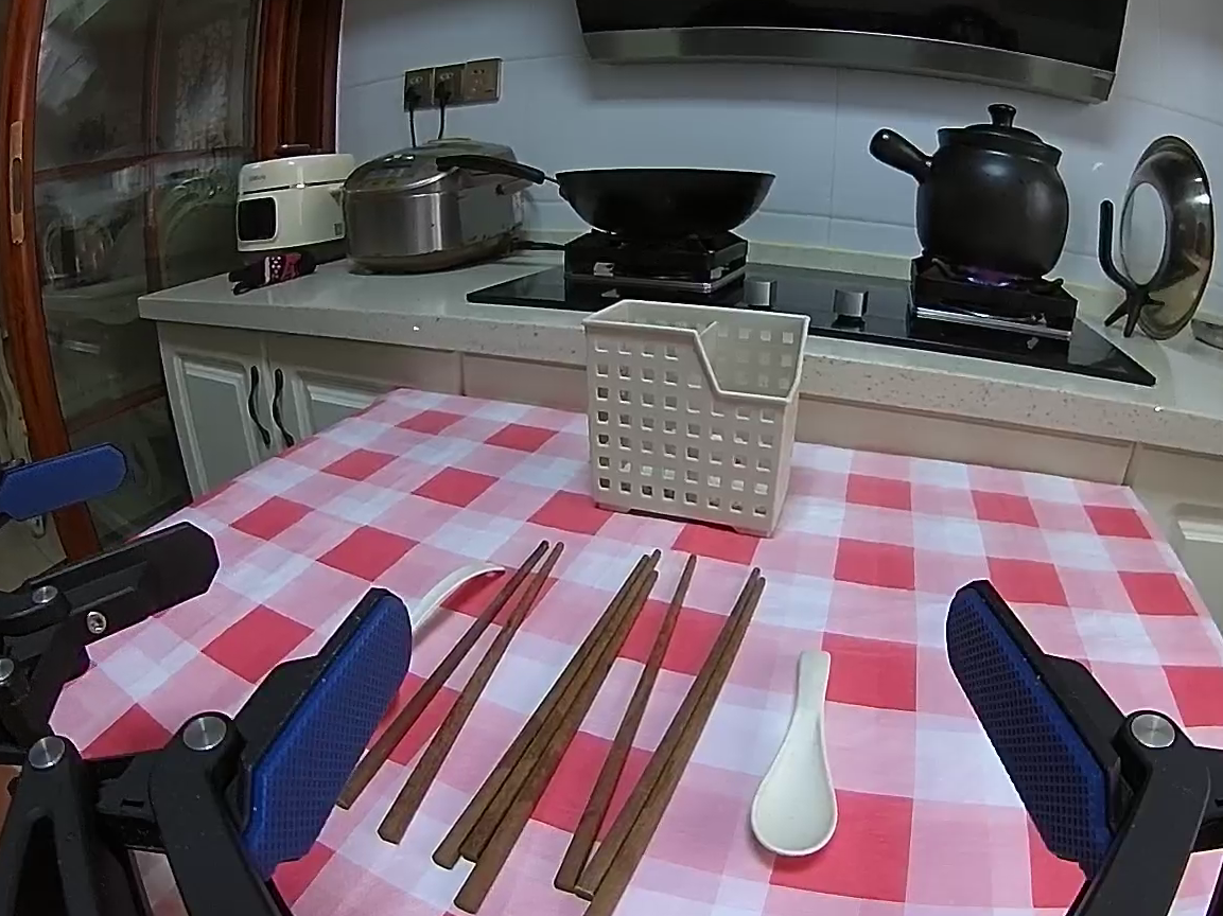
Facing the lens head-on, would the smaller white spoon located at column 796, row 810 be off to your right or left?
Left
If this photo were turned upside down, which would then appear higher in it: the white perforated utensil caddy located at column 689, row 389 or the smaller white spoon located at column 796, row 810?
The smaller white spoon
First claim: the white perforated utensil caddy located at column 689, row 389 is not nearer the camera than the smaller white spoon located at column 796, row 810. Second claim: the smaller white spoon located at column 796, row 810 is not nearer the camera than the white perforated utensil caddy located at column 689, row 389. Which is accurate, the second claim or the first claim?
The first claim
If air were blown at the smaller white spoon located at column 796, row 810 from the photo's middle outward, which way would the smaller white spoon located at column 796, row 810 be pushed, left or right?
Right
